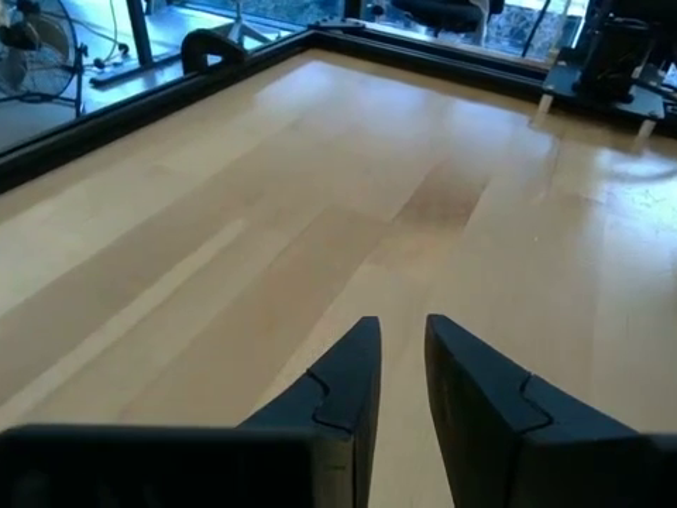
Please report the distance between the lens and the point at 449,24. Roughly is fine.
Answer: 107 in.
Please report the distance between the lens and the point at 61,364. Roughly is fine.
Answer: 9 in.
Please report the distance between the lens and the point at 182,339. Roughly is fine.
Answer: 9 in.
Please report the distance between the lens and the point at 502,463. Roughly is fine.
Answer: 2 in.
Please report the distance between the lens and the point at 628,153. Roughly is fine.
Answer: 18 in.
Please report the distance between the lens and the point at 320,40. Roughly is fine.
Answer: 24 in.
